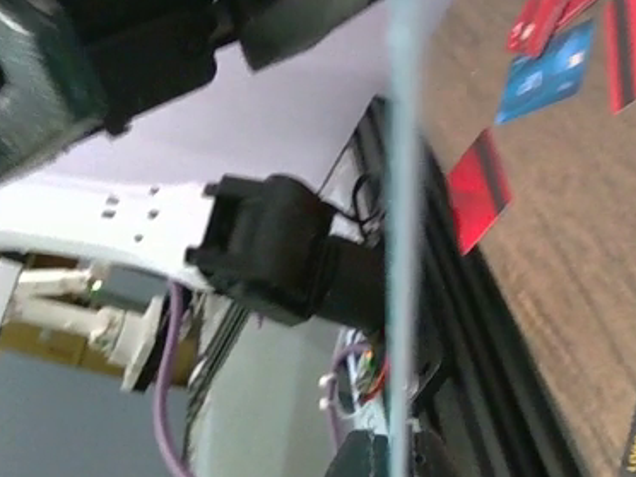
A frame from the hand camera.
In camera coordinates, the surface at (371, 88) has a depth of 73cm.
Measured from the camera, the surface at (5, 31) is 10cm away.
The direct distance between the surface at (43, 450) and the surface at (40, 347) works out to 63cm.
